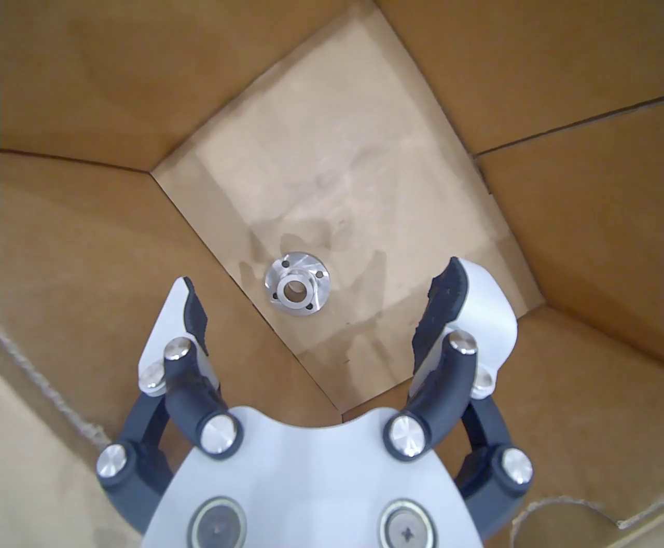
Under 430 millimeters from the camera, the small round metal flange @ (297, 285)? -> Yes.
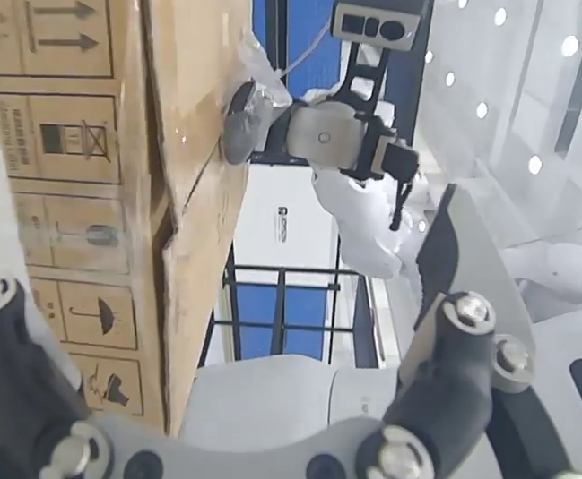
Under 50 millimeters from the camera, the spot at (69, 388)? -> No.
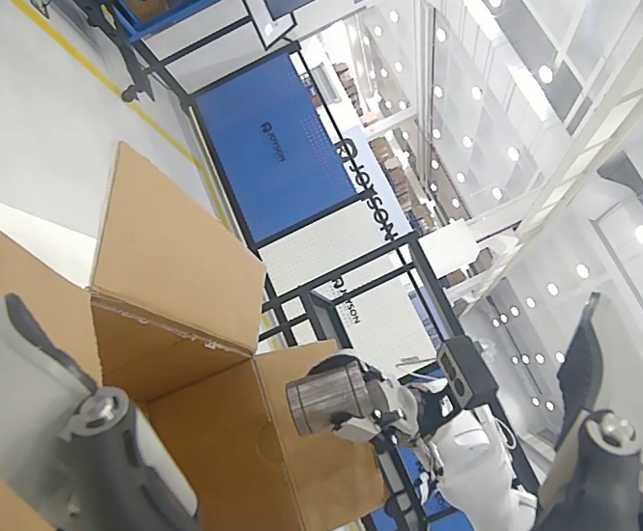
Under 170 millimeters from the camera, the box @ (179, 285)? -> No.
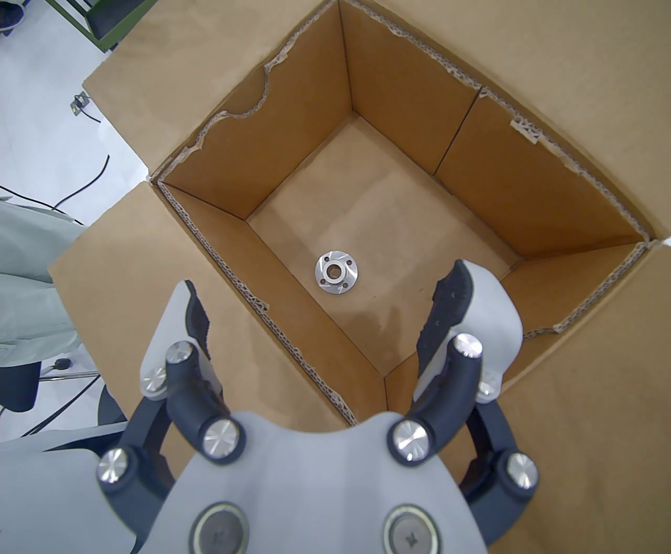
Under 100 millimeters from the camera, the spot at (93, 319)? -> No.
